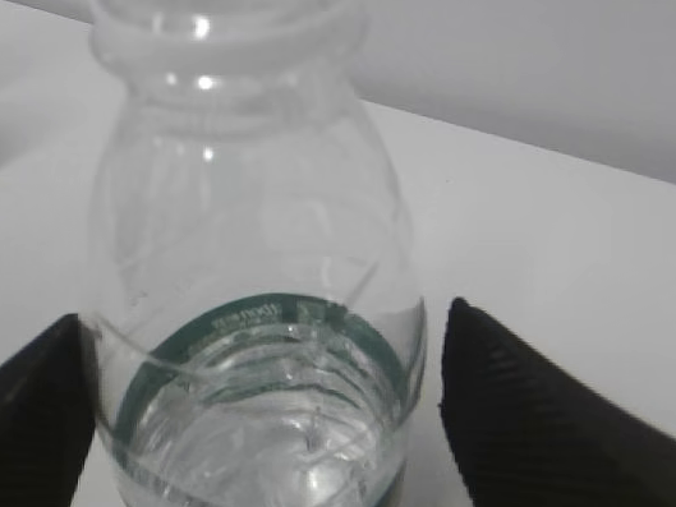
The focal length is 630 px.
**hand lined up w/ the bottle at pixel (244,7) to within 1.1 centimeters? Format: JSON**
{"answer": false}

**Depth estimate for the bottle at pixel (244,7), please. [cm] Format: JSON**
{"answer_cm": 42.2}

